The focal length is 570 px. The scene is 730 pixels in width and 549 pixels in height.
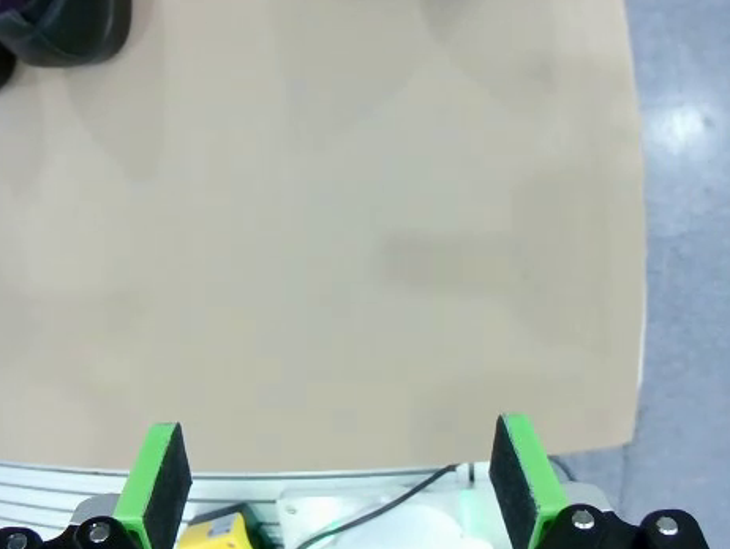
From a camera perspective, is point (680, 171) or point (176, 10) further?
point (680, 171)

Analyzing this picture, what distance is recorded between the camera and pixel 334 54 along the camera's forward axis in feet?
1.052

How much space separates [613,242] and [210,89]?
26.5 centimetres

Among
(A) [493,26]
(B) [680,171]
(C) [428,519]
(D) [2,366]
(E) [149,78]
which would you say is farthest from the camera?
(B) [680,171]

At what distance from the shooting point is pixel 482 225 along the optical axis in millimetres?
340

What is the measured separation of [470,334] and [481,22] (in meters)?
0.189

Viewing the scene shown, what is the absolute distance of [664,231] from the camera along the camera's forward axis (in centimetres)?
120.0

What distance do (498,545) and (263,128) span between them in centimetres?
45.4

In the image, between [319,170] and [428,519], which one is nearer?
[319,170]

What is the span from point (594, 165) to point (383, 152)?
12.9cm

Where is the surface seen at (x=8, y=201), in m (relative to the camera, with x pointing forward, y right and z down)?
(0.359, -0.257, -0.053)

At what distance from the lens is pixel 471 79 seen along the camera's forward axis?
31.8cm

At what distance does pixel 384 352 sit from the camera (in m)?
0.364

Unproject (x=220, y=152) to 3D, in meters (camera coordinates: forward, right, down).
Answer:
(0.340, -0.088, -0.075)

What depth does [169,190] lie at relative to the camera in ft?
1.143

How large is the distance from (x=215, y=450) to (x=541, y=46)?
34.6 cm

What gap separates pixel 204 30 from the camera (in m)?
0.322

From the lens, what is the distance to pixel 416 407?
37.3cm

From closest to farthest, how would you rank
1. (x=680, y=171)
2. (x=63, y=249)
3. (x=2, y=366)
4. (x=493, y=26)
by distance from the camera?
(x=493, y=26)
(x=63, y=249)
(x=2, y=366)
(x=680, y=171)

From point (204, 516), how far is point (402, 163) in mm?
452

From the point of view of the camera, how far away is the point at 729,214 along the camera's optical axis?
1.171m

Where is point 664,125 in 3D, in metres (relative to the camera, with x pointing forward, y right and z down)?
(1.144, 0.675, -0.328)

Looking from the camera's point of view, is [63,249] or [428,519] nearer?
[63,249]
